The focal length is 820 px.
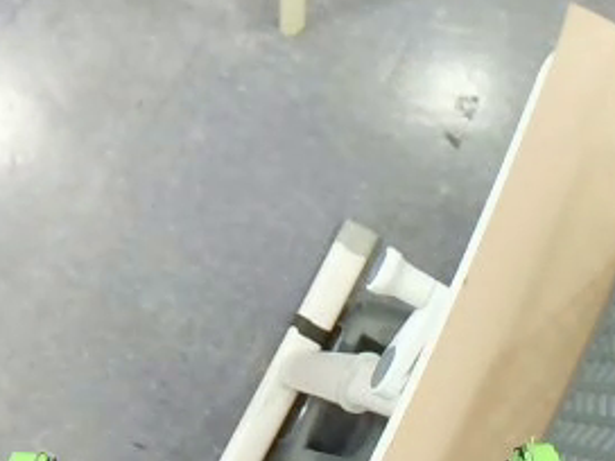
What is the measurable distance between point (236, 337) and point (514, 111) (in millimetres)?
620

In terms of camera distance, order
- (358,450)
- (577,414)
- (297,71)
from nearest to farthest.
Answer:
(577,414) → (358,450) → (297,71)

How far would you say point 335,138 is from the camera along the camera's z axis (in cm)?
132.9

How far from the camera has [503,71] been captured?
1.41 m

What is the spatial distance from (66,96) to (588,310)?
3.295 ft

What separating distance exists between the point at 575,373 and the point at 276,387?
0.82m

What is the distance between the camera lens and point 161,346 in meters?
1.24

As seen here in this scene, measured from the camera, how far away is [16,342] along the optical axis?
1.19 metres

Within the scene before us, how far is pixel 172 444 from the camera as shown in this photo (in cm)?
122.5

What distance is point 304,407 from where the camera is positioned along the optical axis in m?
1.24

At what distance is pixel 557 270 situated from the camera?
442 millimetres

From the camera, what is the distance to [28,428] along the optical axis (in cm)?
118.3

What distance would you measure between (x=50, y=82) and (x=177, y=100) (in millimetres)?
207

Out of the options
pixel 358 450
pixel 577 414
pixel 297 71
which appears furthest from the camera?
pixel 297 71

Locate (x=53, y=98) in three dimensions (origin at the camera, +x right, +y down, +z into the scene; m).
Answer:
(-0.402, -0.210, 1.244)

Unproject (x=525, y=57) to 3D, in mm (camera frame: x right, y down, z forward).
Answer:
(396, -309, 1421)

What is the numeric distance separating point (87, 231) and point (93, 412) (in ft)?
0.92

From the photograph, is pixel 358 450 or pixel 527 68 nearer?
pixel 358 450

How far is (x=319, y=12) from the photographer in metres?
1.35

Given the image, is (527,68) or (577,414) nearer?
(577,414)

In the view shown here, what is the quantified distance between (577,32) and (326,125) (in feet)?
2.88

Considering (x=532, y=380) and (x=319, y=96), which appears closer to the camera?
(x=532, y=380)

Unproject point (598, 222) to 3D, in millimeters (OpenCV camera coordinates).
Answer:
(167, -4, 450)
